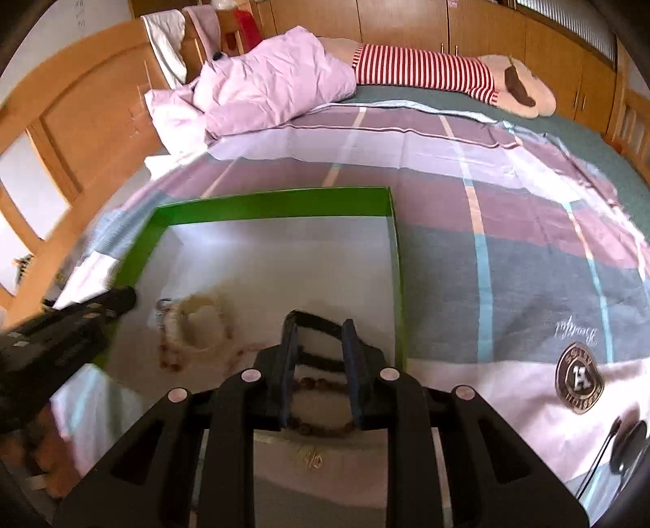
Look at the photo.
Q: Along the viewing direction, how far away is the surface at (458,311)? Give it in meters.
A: 0.205 m
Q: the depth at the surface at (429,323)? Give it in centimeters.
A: 20.3 cm
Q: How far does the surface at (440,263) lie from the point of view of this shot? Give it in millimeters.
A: 238 mm
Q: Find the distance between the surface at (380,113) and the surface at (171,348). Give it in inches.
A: 24.0 in
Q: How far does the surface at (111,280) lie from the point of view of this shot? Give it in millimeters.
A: 194 mm
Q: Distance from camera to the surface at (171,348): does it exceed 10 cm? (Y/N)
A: Y
